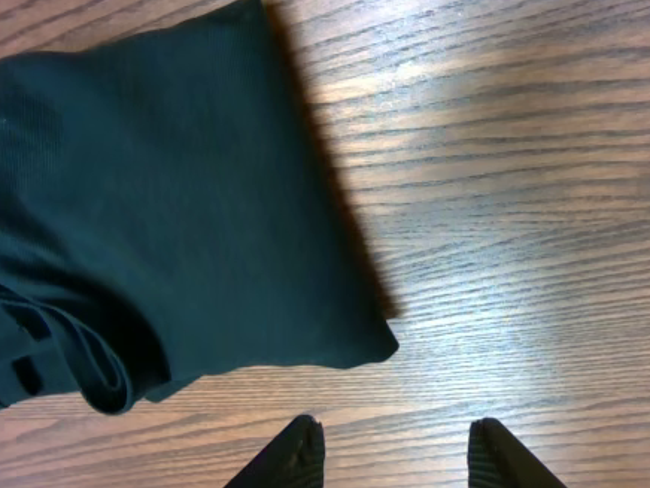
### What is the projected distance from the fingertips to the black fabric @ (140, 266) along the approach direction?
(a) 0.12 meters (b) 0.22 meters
a

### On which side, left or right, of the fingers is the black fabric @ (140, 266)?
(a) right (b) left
b

